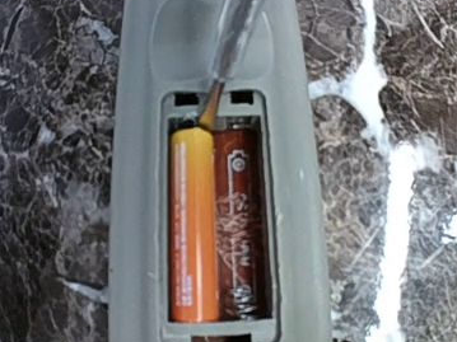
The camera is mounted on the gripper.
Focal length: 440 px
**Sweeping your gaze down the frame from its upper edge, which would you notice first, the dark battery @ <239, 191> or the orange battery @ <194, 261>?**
the dark battery

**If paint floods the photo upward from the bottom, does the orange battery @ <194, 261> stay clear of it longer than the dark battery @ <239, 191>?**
no

